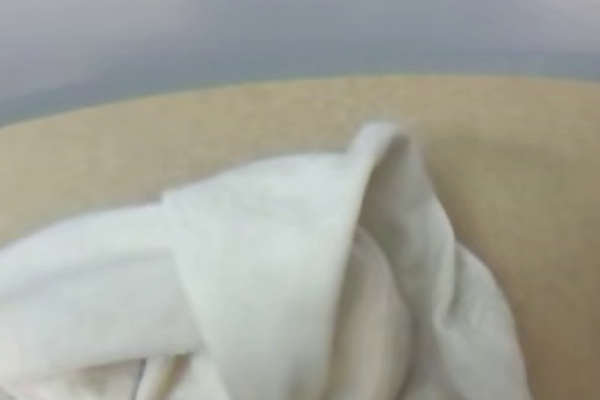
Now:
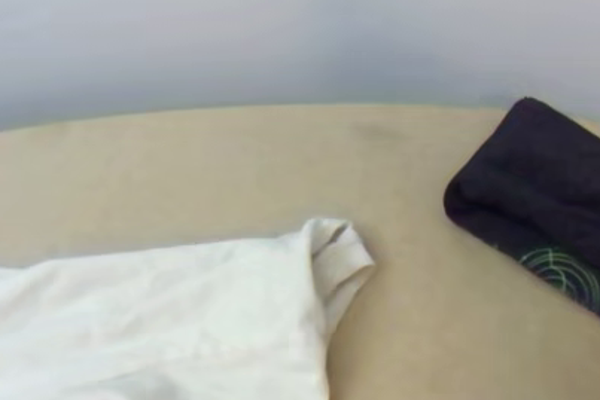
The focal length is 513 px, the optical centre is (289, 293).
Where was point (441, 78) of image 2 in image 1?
[567, 14]
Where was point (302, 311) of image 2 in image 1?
out of view
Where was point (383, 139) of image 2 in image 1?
[536, 174]
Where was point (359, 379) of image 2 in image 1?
out of view
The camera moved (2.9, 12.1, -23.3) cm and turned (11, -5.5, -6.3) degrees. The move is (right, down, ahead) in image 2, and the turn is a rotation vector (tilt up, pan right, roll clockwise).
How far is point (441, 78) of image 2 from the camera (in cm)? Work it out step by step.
In image 1: (567, 14)
Lens distortion: too large to triangulate
Depth ≈ 44.4 cm
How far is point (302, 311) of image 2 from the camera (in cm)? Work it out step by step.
In image 1: out of view, so can't triangulate
Depth ≈ 26.7 cm
